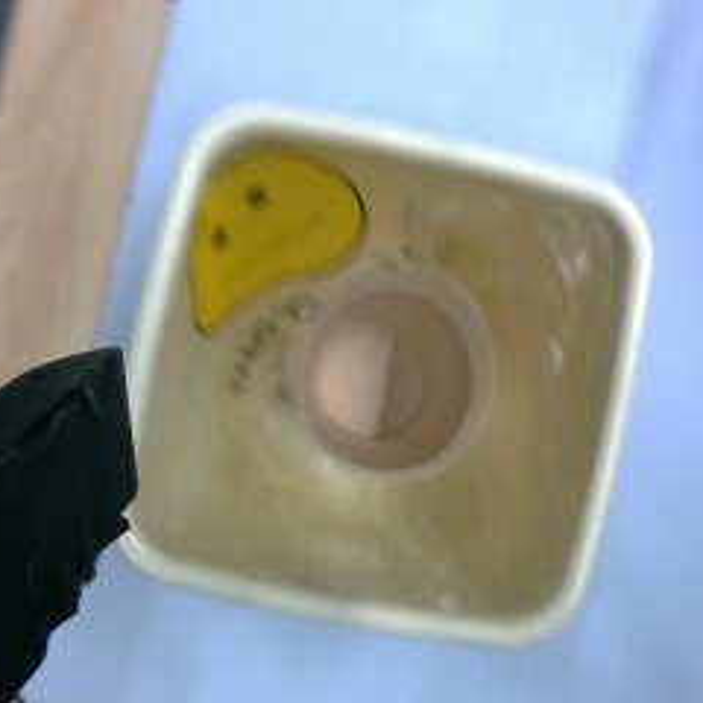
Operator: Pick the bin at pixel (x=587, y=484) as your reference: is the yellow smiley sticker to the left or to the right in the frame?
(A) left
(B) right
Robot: A
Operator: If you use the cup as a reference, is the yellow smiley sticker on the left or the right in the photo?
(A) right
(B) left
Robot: B
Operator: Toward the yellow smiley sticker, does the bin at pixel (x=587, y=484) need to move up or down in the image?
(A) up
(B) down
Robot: A
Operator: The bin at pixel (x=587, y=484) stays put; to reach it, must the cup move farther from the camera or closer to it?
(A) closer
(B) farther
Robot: A
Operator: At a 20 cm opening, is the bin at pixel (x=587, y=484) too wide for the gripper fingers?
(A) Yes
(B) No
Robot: B
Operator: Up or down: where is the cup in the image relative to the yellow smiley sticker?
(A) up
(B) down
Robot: B
